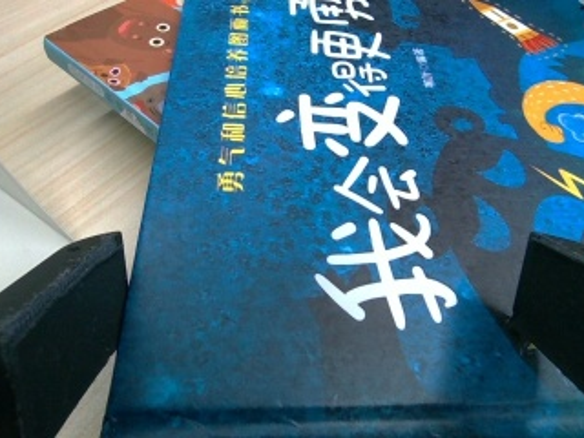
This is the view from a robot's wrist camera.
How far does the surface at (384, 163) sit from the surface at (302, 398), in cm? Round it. 6 cm
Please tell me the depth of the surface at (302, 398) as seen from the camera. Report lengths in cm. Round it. 7 cm
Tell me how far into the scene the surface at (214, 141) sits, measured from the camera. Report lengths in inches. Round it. 4 in
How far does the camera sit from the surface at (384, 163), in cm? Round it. 11 cm
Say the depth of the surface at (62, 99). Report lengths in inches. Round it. 7 in
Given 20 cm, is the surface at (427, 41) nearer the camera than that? Yes
